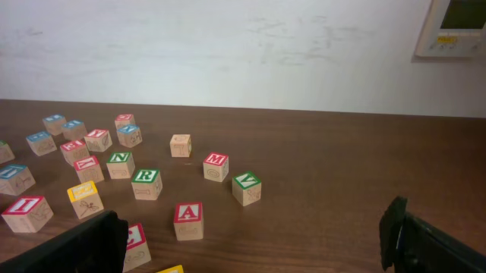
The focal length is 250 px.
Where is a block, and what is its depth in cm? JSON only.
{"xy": [29, 213], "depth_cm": 28.2}
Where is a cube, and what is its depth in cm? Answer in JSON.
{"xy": [83, 194], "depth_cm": 30.8}
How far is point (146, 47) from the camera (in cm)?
57.3
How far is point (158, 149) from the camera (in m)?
0.457
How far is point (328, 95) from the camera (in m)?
0.591
